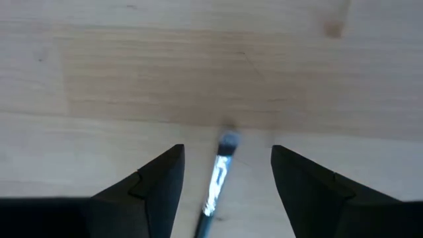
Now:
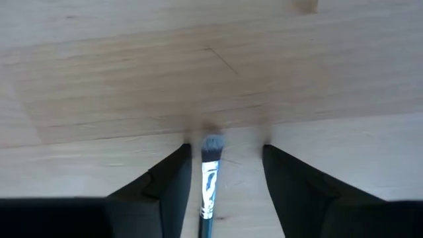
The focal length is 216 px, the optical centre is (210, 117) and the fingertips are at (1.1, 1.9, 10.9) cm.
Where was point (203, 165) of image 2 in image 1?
[216, 159]
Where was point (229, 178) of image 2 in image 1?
[237, 176]
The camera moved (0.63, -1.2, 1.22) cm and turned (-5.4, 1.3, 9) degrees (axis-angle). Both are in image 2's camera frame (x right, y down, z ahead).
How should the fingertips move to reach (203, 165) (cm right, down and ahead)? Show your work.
Match in image 1: (216, 159)
Lens distortion: small
With the camera's turn undone = (216, 159) rotated by (5.4, -1.3, -9) degrees = (216, 137)
Disparity in y = 137 − 165 = -28 px
Pixels from centre = 137 − 117 = 20 px
Depth = (focal length × move down − pixels from centre × move ahead) ÷ disparity = (216 × (-1.2) − 20 × 1.22) ÷ (-28) = (-259.2 − 24.4) ÷ (-28) = -283.6 ÷ (-28) = 10.1 cm
Right of the camera = (x − centre x) × depth ÷ focal length = (203 − 210) × 10.1 ÷ 216 = -0.3 cm
Down from the camera = (y − centre y) × depth ÷ focal length = (165 − 117) × 10.1 ÷ 216 = 2.2 cm
From the fingertips = (right, down, depth) − fingertips = (-0.3, 2.2, 10.1) − (1.1, 1.9, 10.9) = (-1.4, 0.3, -0.8) cm
Is that point where the fingertips would close? yes
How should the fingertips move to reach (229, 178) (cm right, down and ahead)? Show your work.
Match in image 1: (237, 176)
Lens distortion: small
With the camera's turn undone = (237, 176) rotated by (5.4, -1.3, -9) degrees = (239, 150)
Disparity in y = 150 − 178 = -28 px
Pixels from centre = 150 − 117 = 33 px
Depth = (focal length × move down − pixels from centre × move ahead) ÷ disparity = (216 × (-1.2) − 33 × 1.22) ÷ (-28) = (-259.2 − 40.26) ÷ (-28) = -299.46 ÷ (-28) = 10.7 cm
Right of the camera = (x − centre x) × depth ÷ focal length = (229 − 210) × 10.7 ÷ 216 = 0.9 cm
Down from the camera = (y − centre y) × depth ÷ focal length = (178 − 117) × 10.7 ÷ 216 = 3.0 cm
From the fingertips = (right, down, depth) − fingertips = (0.9, 3.0, 10.7) − (1.1, 1.9, 10.9) = (-0.2, 1.1, -0.2) cm
Is that point where the fingertips would close? maybe
